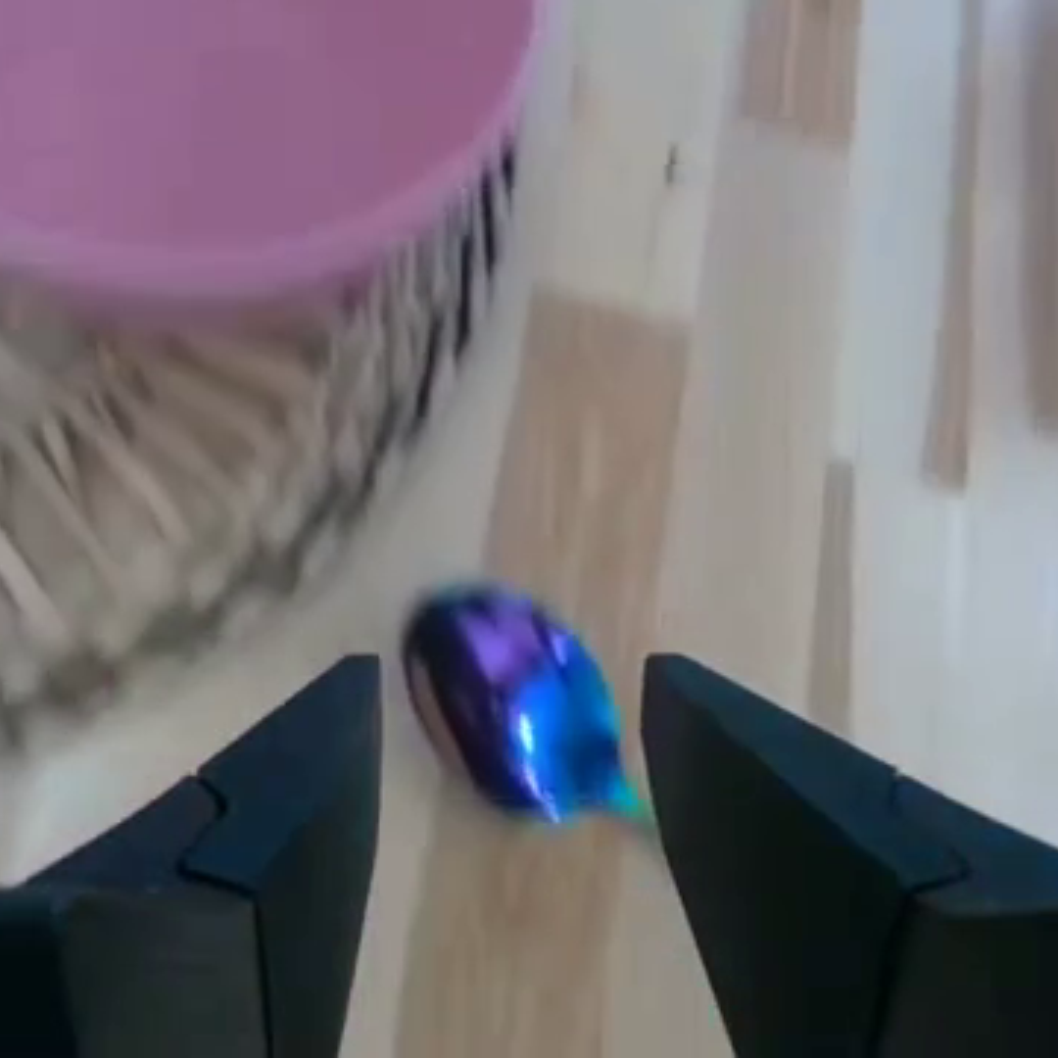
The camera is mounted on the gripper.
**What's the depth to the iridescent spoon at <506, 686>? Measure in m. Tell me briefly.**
The camera is separated from the iridescent spoon at <506, 686> by 0.202 metres.

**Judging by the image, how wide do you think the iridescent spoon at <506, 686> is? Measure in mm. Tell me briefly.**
The iridescent spoon at <506, 686> has a width of 42 millimetres.

